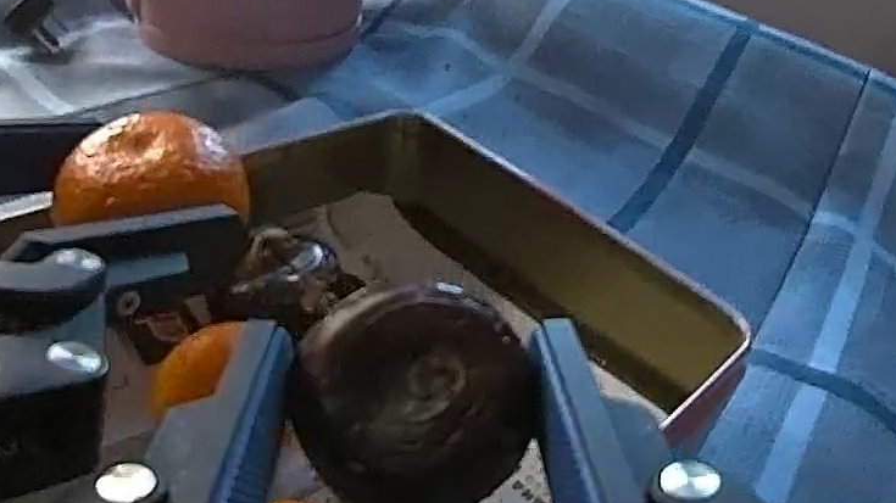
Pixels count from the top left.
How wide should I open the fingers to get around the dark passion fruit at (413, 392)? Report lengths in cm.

Just about 3.7 centimeters.

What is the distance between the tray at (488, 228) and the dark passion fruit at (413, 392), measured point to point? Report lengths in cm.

It's about 15.4 centimeters.

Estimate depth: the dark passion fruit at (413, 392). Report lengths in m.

I'd estimate 0.107 meters.

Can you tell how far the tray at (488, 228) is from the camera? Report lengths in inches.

I'd say 10.2 inches.

